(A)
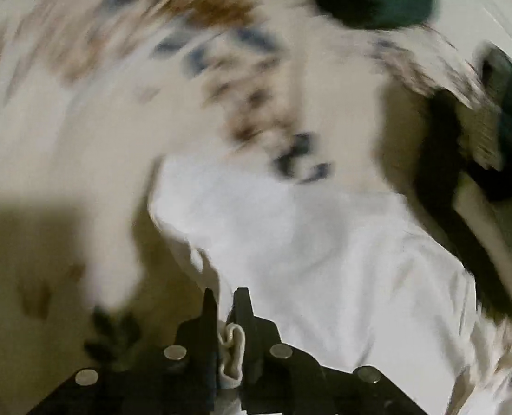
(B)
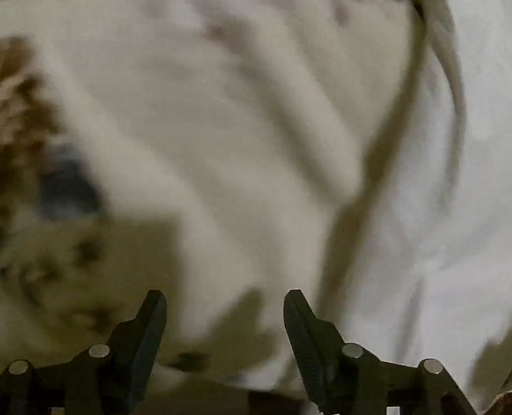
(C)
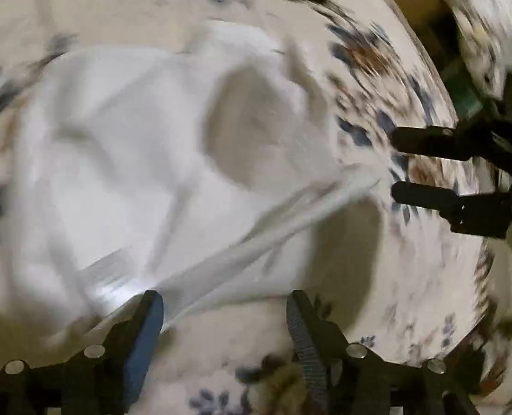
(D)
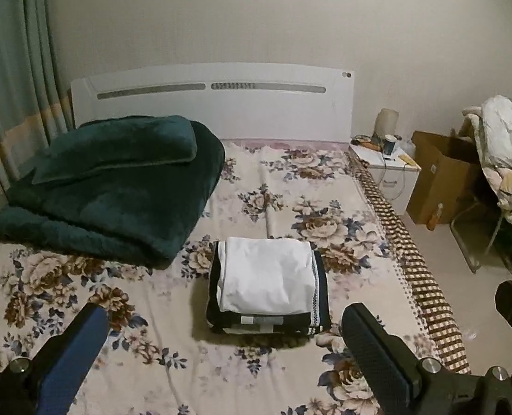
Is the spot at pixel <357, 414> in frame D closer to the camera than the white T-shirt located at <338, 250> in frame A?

Nope

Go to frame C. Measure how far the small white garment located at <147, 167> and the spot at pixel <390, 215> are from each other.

24.9 cm

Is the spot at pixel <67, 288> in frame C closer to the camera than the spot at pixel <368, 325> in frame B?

Nope

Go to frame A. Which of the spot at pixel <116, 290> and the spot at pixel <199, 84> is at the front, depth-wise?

The spot at pixel <116, 290>

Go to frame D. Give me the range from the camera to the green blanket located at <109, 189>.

90.1 cm

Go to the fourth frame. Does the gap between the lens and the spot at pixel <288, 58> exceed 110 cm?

Yep

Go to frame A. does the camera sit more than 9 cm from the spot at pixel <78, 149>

Yep

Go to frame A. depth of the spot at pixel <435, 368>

20.3 cm

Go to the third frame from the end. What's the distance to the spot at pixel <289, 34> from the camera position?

10.7 cm

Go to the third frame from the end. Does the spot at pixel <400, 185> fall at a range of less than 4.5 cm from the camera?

Nope

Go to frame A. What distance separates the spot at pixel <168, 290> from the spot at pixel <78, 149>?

10.9 cm

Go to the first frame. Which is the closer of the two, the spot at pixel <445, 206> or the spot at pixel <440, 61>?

The spot at pixel <445, 206>

